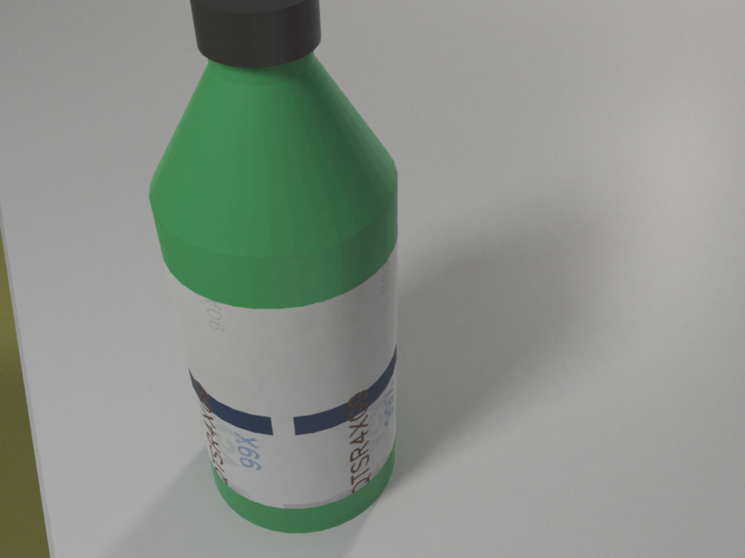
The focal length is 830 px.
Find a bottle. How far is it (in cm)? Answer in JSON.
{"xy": [282, 270], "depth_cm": 20.6}
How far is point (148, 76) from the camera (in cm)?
53.4
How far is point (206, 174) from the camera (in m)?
0.202
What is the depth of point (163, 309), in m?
0.369
